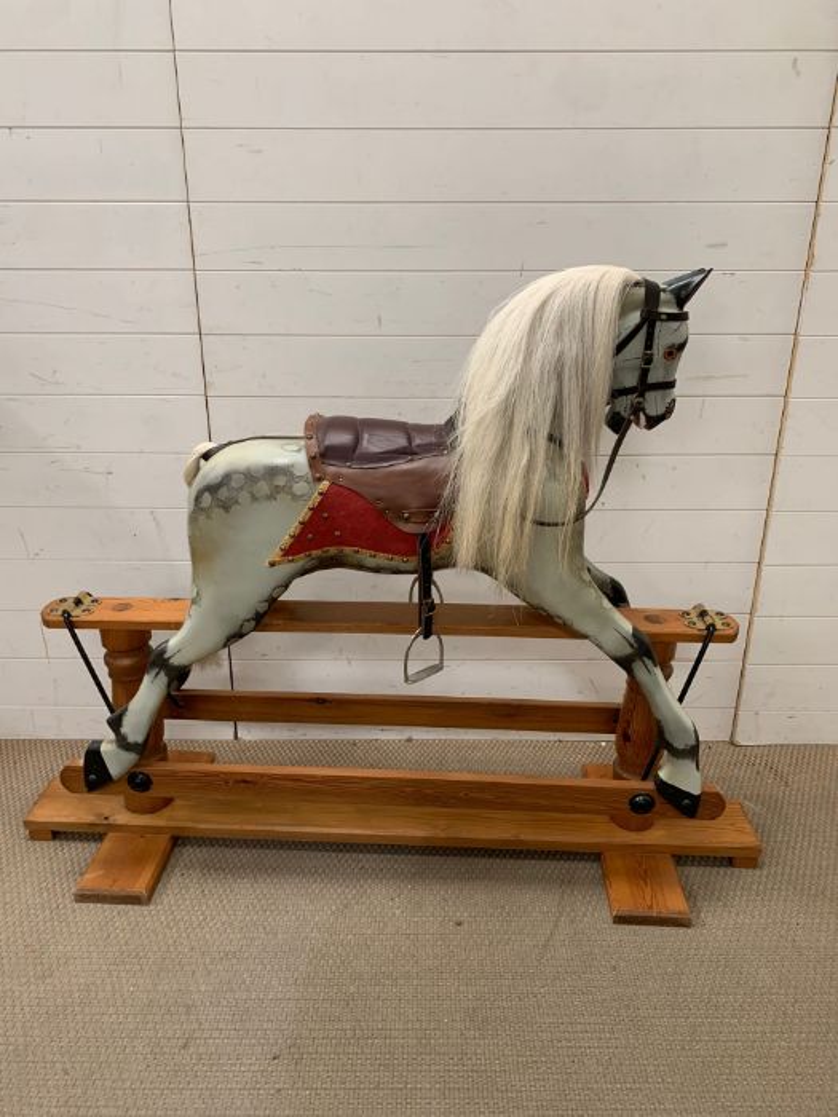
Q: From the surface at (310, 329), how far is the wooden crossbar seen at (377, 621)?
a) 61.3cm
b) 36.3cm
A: a
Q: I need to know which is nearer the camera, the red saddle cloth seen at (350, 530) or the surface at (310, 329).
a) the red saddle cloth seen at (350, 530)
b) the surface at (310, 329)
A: a
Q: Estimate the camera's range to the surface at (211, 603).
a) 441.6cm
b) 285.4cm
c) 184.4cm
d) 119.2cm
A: c
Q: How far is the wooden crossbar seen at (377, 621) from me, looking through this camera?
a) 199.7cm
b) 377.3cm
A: a
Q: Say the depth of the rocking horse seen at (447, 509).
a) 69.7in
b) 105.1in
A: a
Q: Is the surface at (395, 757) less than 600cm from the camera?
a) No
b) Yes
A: b
